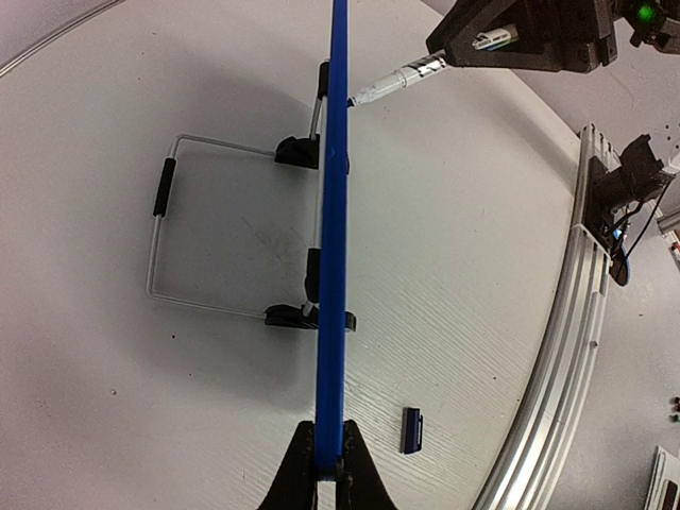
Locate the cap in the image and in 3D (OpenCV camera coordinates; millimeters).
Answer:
(413,430), at (73, 160, 284)

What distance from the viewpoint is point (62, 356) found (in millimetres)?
224

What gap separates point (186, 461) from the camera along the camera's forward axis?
9.00 inches

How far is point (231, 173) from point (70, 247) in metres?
0.163

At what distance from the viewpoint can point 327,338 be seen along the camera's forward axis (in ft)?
0.249

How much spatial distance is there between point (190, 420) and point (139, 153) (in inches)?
9.51

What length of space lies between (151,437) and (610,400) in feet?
1.815

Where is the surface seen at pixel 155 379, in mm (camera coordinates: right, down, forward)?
(-135, 101, 244)

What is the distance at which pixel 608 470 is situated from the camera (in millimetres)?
333

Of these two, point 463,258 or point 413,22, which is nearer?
point 463,258

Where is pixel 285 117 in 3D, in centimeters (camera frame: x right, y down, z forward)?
(-4.9, -14.0, 36.8)

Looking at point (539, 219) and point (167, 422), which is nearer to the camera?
point (167, 422)

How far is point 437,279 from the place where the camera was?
35.4 centimetres

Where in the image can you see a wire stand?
(165,189)

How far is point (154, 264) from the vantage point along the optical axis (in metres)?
0.276

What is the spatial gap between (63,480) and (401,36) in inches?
26.94

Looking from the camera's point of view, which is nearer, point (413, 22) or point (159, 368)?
point (159, 368)

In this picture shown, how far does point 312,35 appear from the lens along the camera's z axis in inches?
17.16

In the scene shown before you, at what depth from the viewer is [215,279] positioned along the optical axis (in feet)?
0.943
